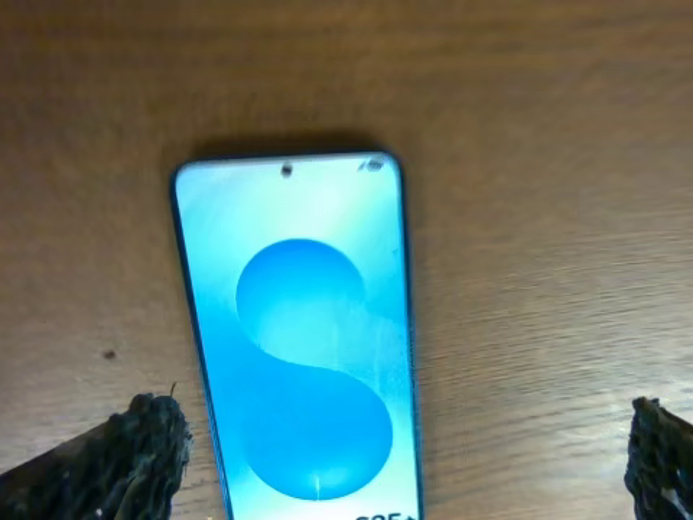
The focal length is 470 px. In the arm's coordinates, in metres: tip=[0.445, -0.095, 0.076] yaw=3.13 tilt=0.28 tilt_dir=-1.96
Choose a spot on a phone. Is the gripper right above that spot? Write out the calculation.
Phone: pixel (292, 221)
Going straight down, the gripper lands at: (392, 318)
Offset right in the image ≈ -0.033 m
Offset up in the image ≈ 0.034 m
Image right, in the arm's axes = (cos(yaw), sin(yaw)) = (cos(3.13), sin(3.13)) = (-1.000, 0.012)
Image up, in the arm's axes = (-sin(yaw), cos(yaw)) = (-0.012, -1.000)
Move = offset right × image right + offset up × image up = -0.033 × (-1.000, 0.012) + 0.034 × (-0.012, -1.000) = (0.033, -0.034) m
Target = tip + move = (0.445, -0.095) + (0.033, -0.034) = (0.478, -0.129) m
Distance to move = √(0.033² + (-0.034)²) = 0.047 m
Lined up (within 0.02 m)? 0.047 ≥ 0.02, so no
